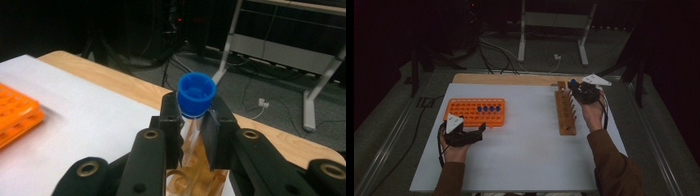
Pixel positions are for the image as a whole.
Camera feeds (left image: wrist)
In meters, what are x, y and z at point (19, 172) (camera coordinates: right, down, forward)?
(-0.217, 0.107, 0.251)

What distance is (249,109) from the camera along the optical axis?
1333mm

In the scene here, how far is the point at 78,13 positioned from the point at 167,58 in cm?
86.8

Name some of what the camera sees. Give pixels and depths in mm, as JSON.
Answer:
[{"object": "blue cap", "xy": [196, 96], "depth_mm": 80}]

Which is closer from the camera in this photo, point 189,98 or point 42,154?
point 189,98

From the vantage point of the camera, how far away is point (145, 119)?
0.34 m

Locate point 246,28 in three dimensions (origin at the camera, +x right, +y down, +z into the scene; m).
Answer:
(0.673, -0.623, 1.600)

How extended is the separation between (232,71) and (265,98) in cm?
43.5

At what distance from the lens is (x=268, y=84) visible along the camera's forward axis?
5.292 ft

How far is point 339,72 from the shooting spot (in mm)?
1624

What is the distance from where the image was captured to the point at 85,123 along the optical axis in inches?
12.87

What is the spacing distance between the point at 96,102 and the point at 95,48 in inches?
50.18

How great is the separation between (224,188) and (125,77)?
0.37 metres

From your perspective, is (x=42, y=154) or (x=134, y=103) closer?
(x=42, y=154)

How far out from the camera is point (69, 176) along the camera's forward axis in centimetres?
5.2

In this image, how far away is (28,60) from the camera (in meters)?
0.49

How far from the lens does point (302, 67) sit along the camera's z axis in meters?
1.38

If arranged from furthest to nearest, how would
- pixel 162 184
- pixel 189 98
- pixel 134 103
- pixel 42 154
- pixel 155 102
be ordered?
pixel 155 102 > pixel 134 103 > pixel 42 154 > pixel 189 98 > pixel 162 184
